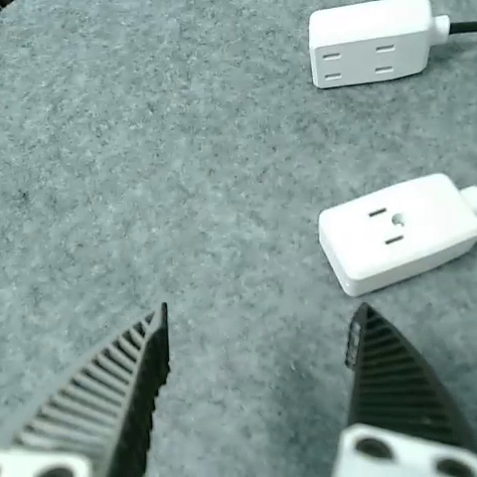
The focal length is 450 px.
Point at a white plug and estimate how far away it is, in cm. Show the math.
Position in the image: (397, 233)
Opposite edges: (391, 186), (423, 272)
Apparent size = √((423 − 391)² + (272 − 186)²) = 92 px
Actual size ≈ 3.2 cm
Distance from the camera = focal length × actual size ÷ apparent size = 450 × 3.2 ÷ 92 = 15.7 cm
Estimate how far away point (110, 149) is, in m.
0.24
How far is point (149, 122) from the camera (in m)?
0.24
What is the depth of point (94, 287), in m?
0.20
